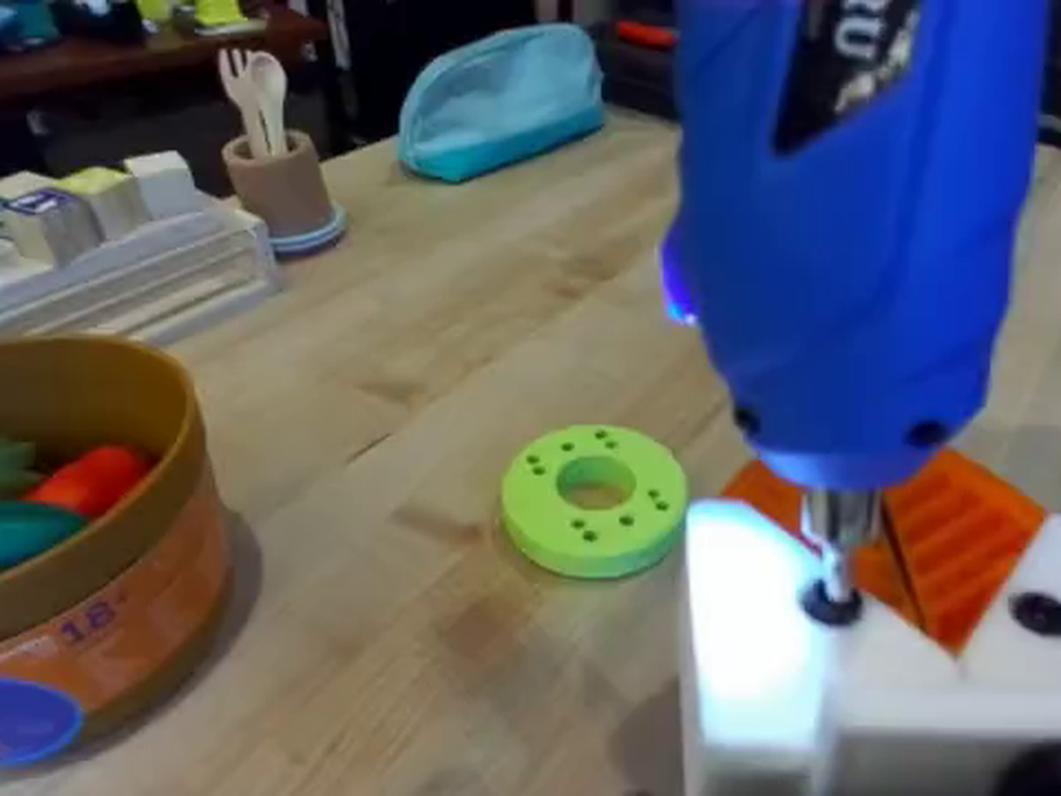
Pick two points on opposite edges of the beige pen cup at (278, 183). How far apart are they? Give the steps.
Physical span ≈ 5.5 cm
Edge pixels: (238, 195), (318, 172)
Span in pixels = √((318 − 238)² + (195 − 172)²) = 83 px
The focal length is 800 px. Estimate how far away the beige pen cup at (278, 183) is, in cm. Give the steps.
Depth = focal length × physical span ÷ span in pixels = 800 × 5.5 ÷ 83 = 53.0 cm
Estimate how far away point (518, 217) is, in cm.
63.8
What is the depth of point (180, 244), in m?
0.490
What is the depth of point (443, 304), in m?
0.535
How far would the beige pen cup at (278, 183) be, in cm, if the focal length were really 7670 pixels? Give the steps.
Depth = focal length × physical span ÷ span in pixels = 7670 × 5.5 ÷ 83 = 508.3 cm
